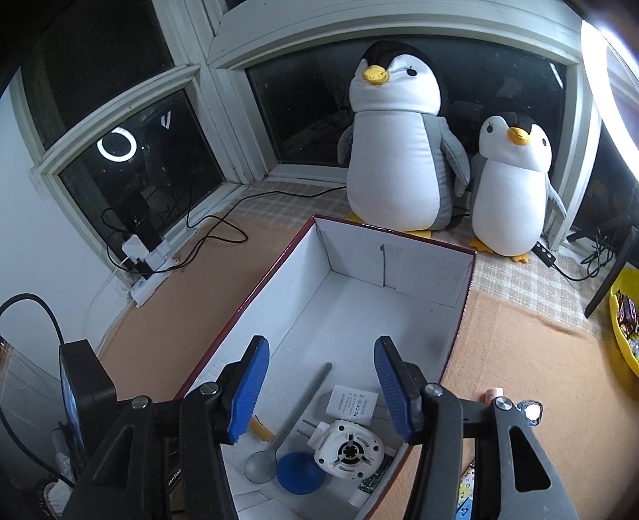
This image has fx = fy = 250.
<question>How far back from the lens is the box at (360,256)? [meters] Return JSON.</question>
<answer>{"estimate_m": 0.308}</answer>
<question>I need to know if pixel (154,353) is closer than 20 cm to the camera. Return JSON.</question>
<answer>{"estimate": false}</answer>
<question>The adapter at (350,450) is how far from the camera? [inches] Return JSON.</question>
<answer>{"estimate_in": 7.0}</answer>
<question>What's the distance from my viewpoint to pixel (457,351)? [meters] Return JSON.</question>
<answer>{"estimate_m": 0.250}</answer>
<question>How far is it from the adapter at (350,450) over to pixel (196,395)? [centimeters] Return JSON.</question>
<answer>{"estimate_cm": 16.9}</answer>
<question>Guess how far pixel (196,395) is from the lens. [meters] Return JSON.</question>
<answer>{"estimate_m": 0.070}</answer>
